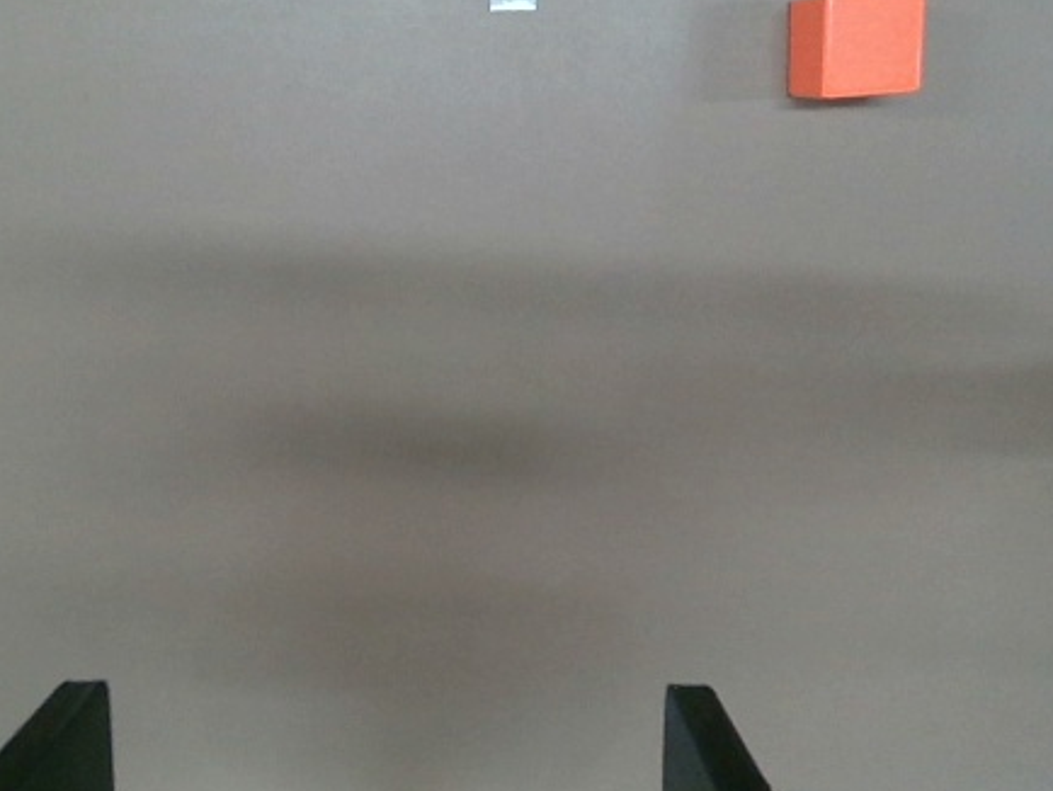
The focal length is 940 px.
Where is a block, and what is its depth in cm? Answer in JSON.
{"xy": [855, 37], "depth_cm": 45.1}
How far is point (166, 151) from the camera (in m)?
0.503
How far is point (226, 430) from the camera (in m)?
0.547
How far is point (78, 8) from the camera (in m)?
0.482
